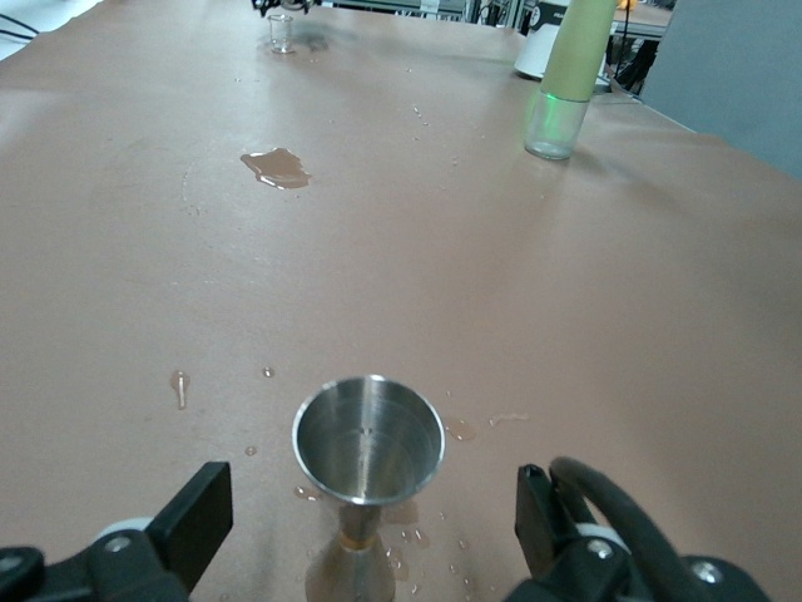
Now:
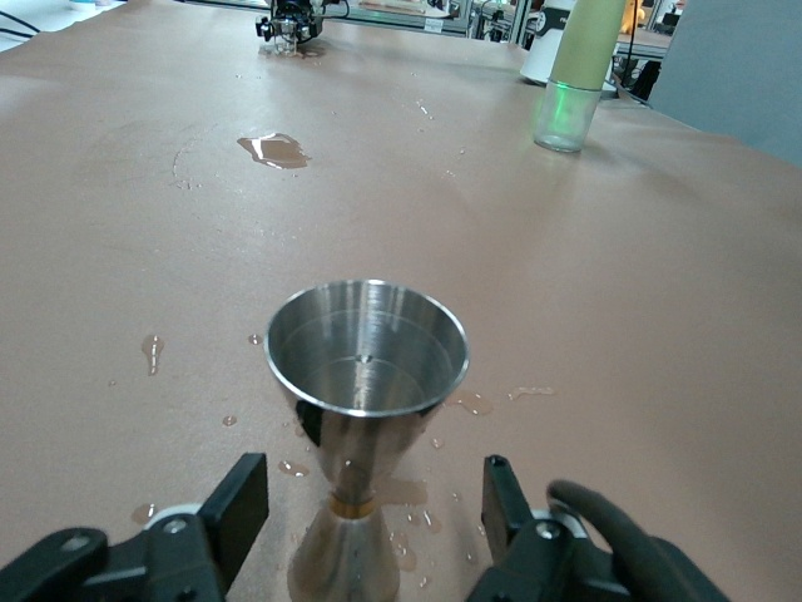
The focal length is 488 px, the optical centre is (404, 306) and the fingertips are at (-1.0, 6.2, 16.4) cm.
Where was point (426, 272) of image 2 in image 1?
[420, 299]
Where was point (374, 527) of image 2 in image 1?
[373, 552]
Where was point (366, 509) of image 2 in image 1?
[368, 542]
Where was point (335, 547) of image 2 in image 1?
[344, 568]
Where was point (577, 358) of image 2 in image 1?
[552, 382]
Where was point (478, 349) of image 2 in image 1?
[464, 377]
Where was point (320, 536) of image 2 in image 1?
[332, 559]
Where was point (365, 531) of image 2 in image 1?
[367, 557]
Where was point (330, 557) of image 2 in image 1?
[340, 575]
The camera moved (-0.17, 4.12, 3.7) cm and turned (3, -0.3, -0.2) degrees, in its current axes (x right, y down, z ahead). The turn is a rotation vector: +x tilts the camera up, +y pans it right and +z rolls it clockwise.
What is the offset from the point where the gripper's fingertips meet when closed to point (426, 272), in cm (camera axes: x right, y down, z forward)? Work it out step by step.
Match in image 1: (420, 299)
Lens distortion: small
Corrected for the turn = (420, 299) rotated by (-3, 0.3, 0.2) degrees = (423, 325)
Disparity in y = 325 - 272 = 53 px
Pixels from centre = 325 - 306 = 19 px
Depth = (focal length * move down - pixels from centre * move ahead) / disparity = (488 * 4.12 - 19 * 3.7) / 53 = (2010.56 - 70.3) / 53 = 1940.26 / 53 = 36.6 cm
Right of the camera = (x - centre x) * depth / focal length = (426 - 404) * 36.6 / 488 = 1.7 cm
Down from the camera = (y - centre y) * depth / focal length = (272 - 306) * 36.6 / 488 = -2.6 cm
From the fingertips = (right, down, depth) - fingertips = (1.7, -2.6, 36.6) - (-1.0, 6.2, 16.4) = (2.7, -8.8, 20.2) cm
Would closing now pinch that exact spot? no
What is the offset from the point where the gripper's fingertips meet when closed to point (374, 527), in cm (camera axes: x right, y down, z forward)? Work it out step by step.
Match in image 1: (373, 552)
Lens distortion: small
Corrected for the turn = (373, 552) rotated by (-3, 0.3, 0.2) degrees = (374, 585)
Disparity in y = 585 - 527 = 58 px
Pixels from centre = 585 - 306 = 279 px
Depth = (focal length * move down - pixels from centre * move ahead) / disparity = (488 * 4.12 - 279 * 3.7) / 58 = (2010.56 - 1032.3) / 58 = 978.26 / 58 = 16.9 cm
Right of the camera = (x - centre x) * depth / focal length = (374 - 404) * 16.9 / 488 = -1.0 cm
Down from the camera = (y - centre y) * depth / focal length = (527 - 306) * 16.9 / 488 = 7.7 cm
From the fingertips = (right, down, depth) - fingertips = (-1.0, 7.7, 16.9) - (-1.0, 6.2, 16.4) = (0.0, 1.5, 0.5) cm
Would closing now pinch that exact spot? maybe
